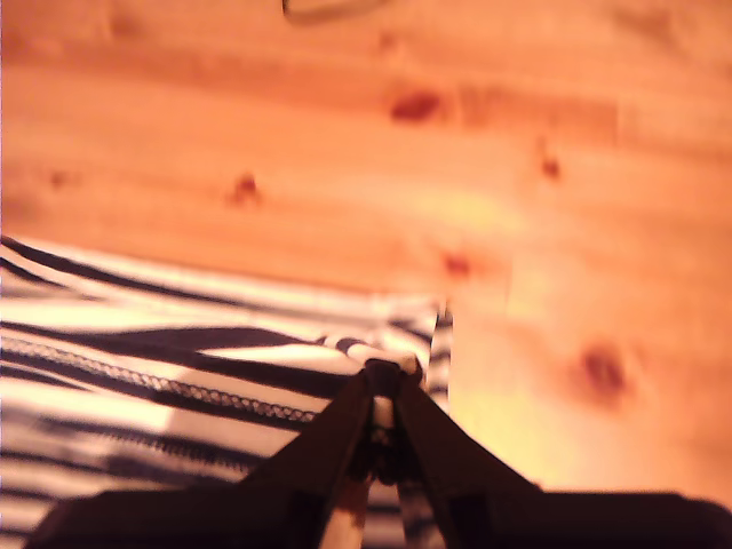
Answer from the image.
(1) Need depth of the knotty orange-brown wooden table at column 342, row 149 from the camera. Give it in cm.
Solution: ~39.3 cm.
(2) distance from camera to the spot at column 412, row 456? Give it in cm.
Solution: ~9.5 cm.
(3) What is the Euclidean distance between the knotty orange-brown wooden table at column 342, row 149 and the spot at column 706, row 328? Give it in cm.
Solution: ~26.9 cm.
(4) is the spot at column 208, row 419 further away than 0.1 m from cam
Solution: Yep.
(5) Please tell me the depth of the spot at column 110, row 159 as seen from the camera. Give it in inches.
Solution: ~16.1 in.
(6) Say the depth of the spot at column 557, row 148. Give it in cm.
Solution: ~37.7 cm.
